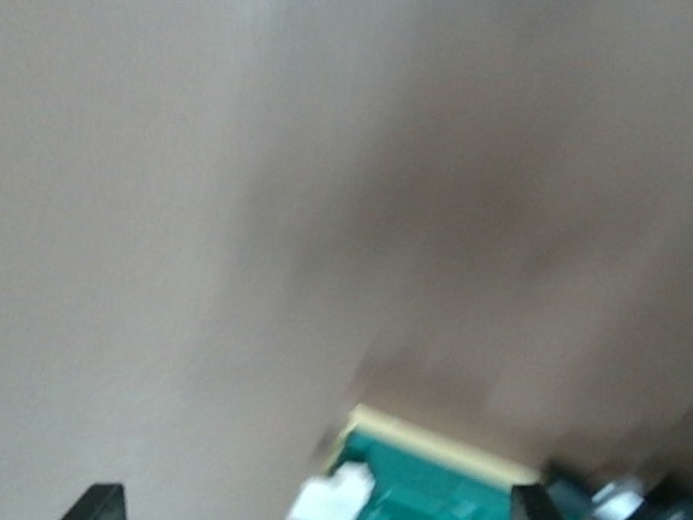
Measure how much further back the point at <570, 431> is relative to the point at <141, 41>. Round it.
6 cm
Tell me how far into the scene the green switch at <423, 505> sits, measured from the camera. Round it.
28 cm
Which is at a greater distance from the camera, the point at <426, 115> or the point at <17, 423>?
the point at <17, 423>
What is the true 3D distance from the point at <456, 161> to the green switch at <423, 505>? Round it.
15 cm
